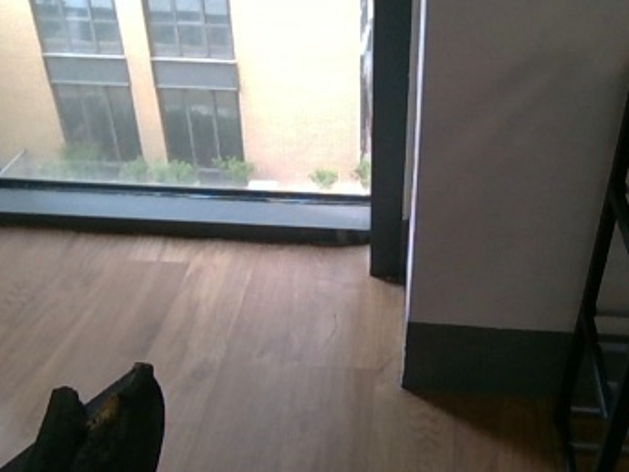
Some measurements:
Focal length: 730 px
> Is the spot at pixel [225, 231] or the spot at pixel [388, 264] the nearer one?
spot at pixel [388, 264]
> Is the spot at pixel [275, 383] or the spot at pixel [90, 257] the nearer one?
spot at pixel [275, 383]
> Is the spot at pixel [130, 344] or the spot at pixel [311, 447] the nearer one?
spot at pixel [311, 447]
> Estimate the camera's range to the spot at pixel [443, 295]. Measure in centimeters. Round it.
70
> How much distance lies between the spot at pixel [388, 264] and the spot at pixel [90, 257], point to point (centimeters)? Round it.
43
